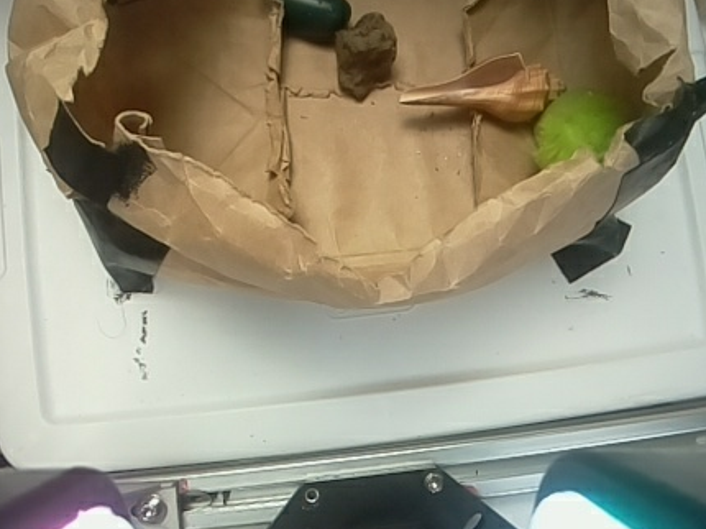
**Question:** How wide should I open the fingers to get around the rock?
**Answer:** 3.0 centimetres.

